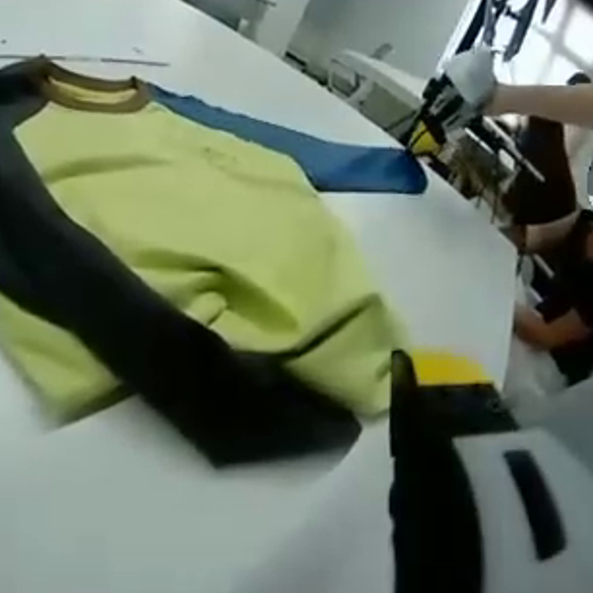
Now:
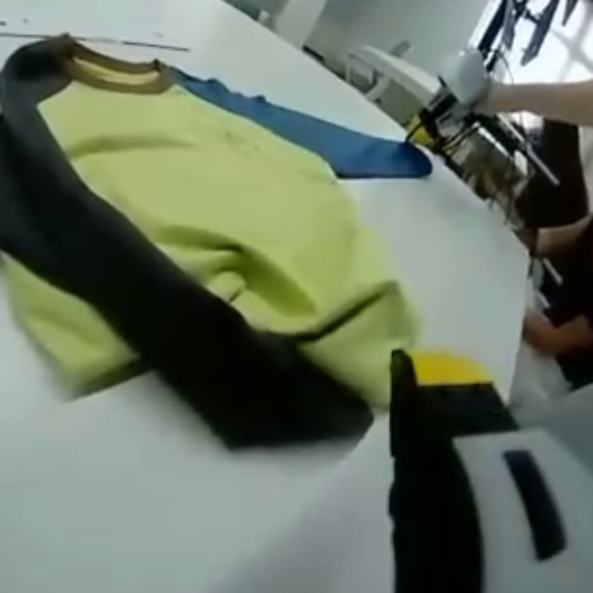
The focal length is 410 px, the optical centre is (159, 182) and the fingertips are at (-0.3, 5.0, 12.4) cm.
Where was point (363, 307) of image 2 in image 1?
[346, 321]
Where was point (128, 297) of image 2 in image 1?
[106, 323]
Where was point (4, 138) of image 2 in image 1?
out of view
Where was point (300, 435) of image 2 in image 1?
[284, 451]
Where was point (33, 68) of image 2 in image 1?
[9, 92]
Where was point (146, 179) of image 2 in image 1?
[123, 200]
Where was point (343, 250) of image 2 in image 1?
[325, 265]
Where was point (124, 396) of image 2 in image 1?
[110, 420]
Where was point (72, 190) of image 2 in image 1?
[48, 216]
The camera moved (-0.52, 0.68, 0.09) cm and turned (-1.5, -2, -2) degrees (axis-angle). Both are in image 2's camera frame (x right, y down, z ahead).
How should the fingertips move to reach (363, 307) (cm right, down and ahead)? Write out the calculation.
Match in image 1: (346, 321)
Lens distortion: too large to triangulate
Depth by eye ≈ 19.4 cm
Right of the camera ≈ 11.0 cm
Down from the camera ≈ 6.8 cm
Offset = (right, down, depth) - fingertips = (11.0, 6.8, 19.4) - (-0.3, 5.0, 12.4) = (11.3, 1.8, 7.0) cm
If I closed now, would that point be between the fingertips? no
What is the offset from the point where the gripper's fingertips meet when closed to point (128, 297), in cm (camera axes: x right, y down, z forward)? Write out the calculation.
Match in image 1: (106, 323)
Lens distortion: too large to triangulate
Depth by eye ≈ 17.1 cm
Right of the camera ≈ -1.3 cm
Down from the camera ≈ 5.0 cm
Offset = (right, down, depth) - fingertips = (-1.3, 5.0, 17.1) - (-0.3, 5.0, 12.4) = (-1.0, 0.0, 4.7) cm
If I closed now, would that point be between the fingertips? no
